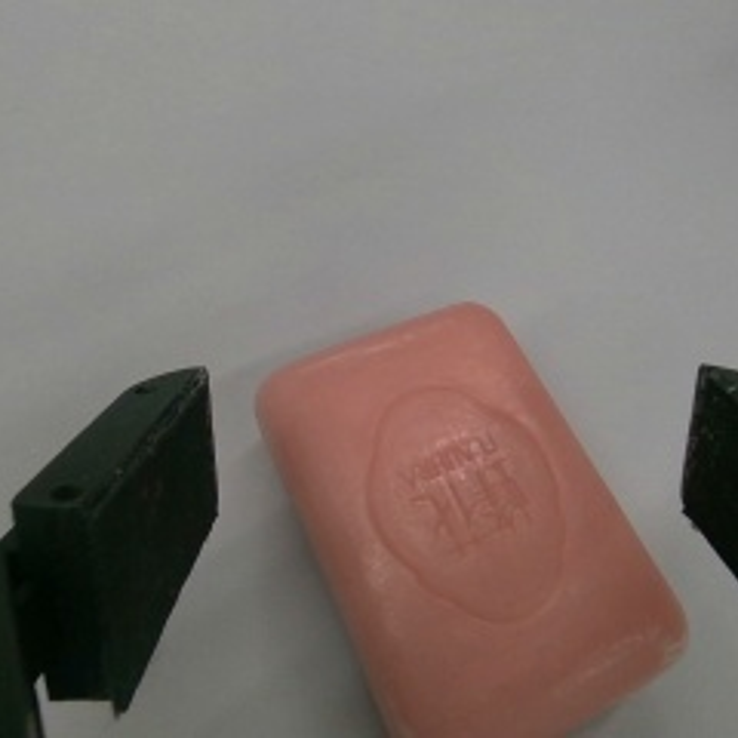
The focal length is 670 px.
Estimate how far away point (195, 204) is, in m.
0.176
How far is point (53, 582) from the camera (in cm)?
6.5
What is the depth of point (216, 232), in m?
0.172
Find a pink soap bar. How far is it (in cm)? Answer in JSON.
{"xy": [505, 598], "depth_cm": 10.8}
